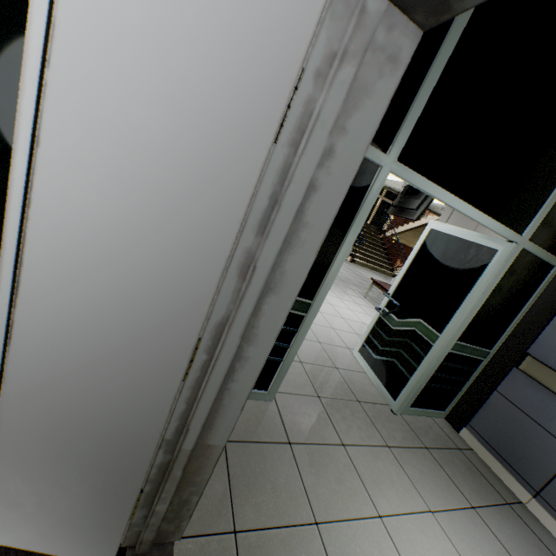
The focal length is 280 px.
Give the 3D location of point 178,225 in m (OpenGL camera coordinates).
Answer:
(-0.25, 0.13, -0.69)

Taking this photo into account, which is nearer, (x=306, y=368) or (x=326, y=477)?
(x=326, y=477)

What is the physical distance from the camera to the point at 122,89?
0.60 metres

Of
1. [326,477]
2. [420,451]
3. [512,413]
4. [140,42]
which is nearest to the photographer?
[140,42]

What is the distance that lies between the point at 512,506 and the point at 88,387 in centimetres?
342

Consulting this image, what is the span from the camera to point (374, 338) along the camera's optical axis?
3549mm

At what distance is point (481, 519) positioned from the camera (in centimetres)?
213

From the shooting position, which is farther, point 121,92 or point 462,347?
point 462,347

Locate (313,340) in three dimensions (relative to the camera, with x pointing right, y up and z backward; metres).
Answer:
(0.47, -0.84, -3.71)

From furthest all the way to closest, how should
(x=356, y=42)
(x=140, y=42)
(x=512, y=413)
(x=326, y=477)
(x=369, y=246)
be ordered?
(x=369, y=246)
(x=512, y=413)
(x=326, y=477)
(x=356, y=42)
(x=140, y=42)

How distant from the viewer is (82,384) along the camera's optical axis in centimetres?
84

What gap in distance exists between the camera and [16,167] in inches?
24.7

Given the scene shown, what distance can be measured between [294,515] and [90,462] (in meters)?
1.23

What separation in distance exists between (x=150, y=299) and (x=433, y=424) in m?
3.44

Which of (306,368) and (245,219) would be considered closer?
(245,219)

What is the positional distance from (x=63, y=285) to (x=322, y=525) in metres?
1.86

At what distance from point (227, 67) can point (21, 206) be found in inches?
22.5

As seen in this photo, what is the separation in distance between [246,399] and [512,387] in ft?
10.2

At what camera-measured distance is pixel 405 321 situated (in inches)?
125

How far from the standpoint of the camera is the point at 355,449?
7.39 ft

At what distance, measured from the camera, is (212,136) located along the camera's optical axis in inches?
24.9

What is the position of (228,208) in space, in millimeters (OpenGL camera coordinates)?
(-123, 172, -684)

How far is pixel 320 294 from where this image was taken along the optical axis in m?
2.04
